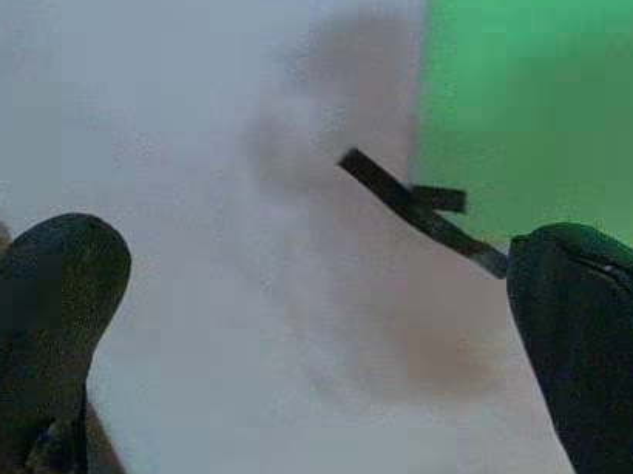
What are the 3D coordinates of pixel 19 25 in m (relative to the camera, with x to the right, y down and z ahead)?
(-0.171, -0.122, 0.343)

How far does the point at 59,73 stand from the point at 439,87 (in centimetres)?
22.1

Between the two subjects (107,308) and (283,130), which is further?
(283,130)

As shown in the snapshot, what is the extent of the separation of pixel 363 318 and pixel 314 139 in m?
0.154

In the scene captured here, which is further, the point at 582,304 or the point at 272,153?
the point at 272,153

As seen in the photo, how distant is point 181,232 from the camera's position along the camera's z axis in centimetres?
43.6

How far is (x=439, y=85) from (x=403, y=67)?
0.79 inches

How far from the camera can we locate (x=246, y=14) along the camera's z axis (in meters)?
0.311

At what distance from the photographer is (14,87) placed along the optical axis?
0.375 meters

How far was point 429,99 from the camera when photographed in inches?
12.62

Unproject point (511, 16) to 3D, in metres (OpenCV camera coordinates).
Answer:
(0.087, -0.099, 0.284)

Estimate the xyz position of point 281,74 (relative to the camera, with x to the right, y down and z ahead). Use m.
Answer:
(-0.019, -0.086, 0.331)

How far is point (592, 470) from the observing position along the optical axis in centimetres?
8.4

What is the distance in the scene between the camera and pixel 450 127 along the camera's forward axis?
32.9 cm

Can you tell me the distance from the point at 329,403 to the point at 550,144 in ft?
1.013

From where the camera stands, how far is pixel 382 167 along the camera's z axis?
0.356 meters

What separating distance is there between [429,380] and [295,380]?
0.112 metres

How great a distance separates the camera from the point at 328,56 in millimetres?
317

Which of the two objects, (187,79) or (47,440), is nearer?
(47,440)

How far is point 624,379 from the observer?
0.077 metres

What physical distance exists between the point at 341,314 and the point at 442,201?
13.2cm
